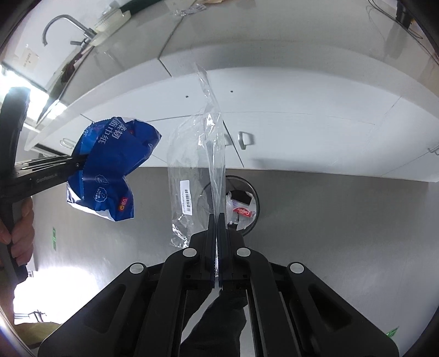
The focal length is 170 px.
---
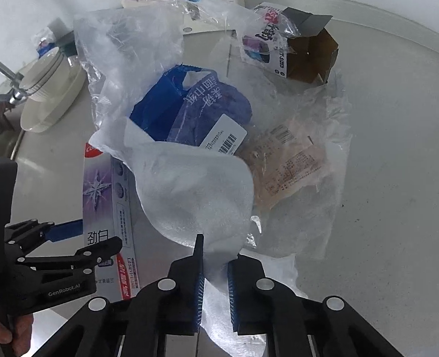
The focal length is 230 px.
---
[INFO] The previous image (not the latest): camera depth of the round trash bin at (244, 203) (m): 0.73
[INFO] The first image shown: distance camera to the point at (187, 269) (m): 0.07
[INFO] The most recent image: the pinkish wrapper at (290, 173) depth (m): 0.24
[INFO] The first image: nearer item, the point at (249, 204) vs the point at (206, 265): point at (206, 265)
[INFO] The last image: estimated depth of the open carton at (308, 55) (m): 0.22
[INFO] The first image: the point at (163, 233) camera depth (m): 0.95
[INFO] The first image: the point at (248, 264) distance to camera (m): 0.07
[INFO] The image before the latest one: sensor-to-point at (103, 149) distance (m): 0.15
